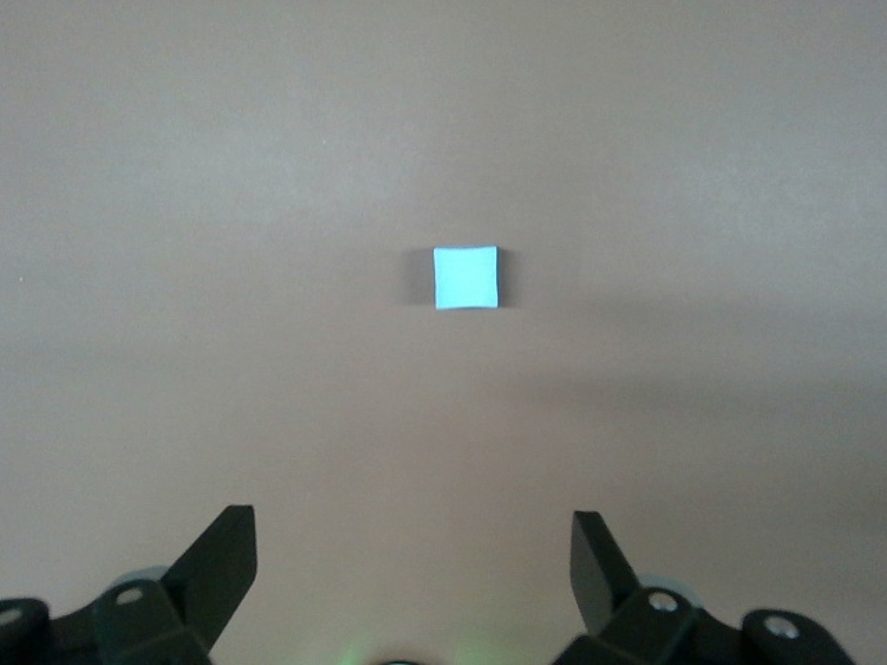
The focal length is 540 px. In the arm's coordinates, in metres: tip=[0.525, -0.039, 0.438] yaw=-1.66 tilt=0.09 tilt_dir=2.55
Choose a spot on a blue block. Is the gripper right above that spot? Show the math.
Blue block: at (466, 276)
Spot straight below the gripper: (456, 327)
Error right in the image ≈ 0.013 m
Error up in the image ≈ 0.060 m
Image right, in the arm's axes = (cos(yaw), sin(yaw)) = (cos(-1.66), sin(-1.66)) = (-0.089, -0.996)
Image up, in the arm's axes = (-sin(yaw), cos(yaw)) = (0.996, -0.089)
Move = error right × image right + error up × image up = 0.013 × (-0.089, -0.996) + 0.060 × (0.996, -0.089) = (0.059, -0.018) m
New position = tip + move = (0.525, -0.039) + (0.059, -0.018) = (0.584, -0.057) m
Distance to move = √(0.059² + (-0.018)²) = 0.062 m
Lined up (within 0.02 m)? 0.062 ≥ 0.02, so no
